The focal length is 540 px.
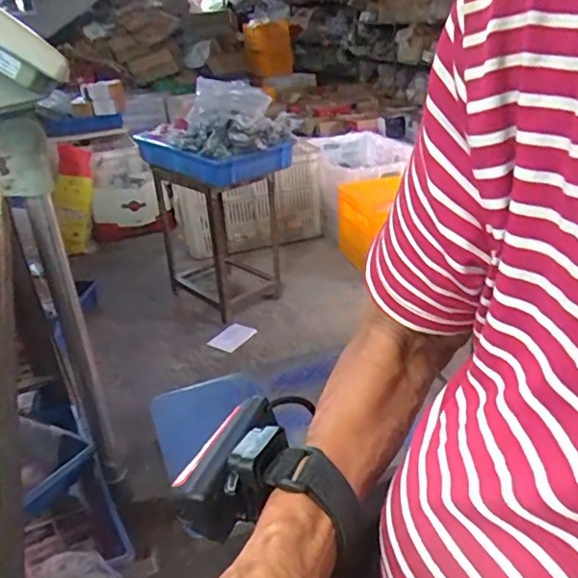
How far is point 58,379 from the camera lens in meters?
1.089

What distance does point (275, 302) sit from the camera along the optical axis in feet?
5.584

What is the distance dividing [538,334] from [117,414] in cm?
120.8

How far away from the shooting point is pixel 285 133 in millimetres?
1431

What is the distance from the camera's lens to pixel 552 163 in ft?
0.644

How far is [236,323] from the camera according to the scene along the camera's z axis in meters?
1.640

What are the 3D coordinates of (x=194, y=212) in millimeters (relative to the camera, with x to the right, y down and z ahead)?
(-358, -289, 2031)

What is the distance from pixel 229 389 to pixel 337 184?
104.4 centimetres

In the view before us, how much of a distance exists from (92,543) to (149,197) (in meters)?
1.696

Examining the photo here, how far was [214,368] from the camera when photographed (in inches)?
58.90

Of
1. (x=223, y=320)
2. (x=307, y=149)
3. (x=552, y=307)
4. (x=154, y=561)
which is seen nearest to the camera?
(x=552, y=307)

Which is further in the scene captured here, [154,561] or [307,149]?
[307,149]

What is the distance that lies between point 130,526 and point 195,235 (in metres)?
1.203

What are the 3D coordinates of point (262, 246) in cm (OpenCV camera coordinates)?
(-10.2, -16.5, 207.7)

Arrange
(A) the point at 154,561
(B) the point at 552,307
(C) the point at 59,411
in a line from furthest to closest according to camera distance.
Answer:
(C) the point at 59,411
(A) the point at 154,561
(B) the point at 552,307

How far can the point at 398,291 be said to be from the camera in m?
0.295

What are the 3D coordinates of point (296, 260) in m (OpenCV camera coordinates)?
(0.025, -0.098, 1.864)

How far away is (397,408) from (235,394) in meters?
0.912

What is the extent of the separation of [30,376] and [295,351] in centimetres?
66.4

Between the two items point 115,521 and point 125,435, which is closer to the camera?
point 115,521

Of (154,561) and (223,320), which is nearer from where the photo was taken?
(154,561)

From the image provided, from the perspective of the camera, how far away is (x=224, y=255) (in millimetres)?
1685

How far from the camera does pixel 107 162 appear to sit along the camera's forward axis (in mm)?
2401
